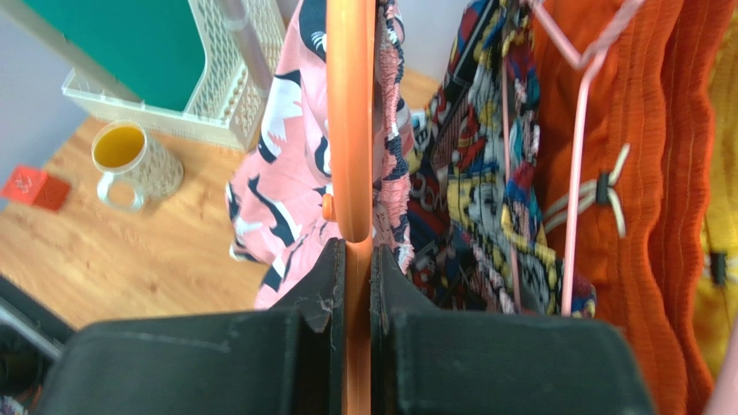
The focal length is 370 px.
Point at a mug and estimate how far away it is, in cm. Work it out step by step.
Pixel: (134, 162)
Edges: (102, 201), (156, 140)
Apparent size = √((156 - 102)² + (201 - 140)²) = 81 px
Actual size ≈ 12.4 cm
Distance from the camera = focal length × actual size / apparent size = 370 × 12.4 / 81 = 56.6 cm
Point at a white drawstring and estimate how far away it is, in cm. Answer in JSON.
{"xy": [554, 218], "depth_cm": 29.8}
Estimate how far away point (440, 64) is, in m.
0.68
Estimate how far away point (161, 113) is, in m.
0.63
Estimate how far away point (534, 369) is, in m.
0.03
